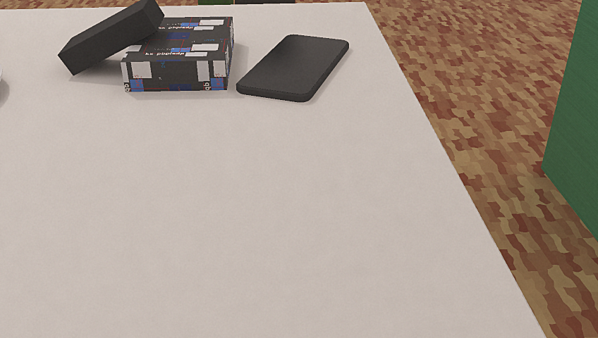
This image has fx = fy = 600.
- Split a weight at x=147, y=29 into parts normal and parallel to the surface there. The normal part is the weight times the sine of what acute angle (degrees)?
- 0°
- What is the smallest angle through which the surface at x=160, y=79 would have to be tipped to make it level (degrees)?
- 90°
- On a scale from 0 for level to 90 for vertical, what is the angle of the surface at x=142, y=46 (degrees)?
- 0°
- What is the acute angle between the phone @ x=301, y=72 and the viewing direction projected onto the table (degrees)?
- 19°
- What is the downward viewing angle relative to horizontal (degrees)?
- 32°
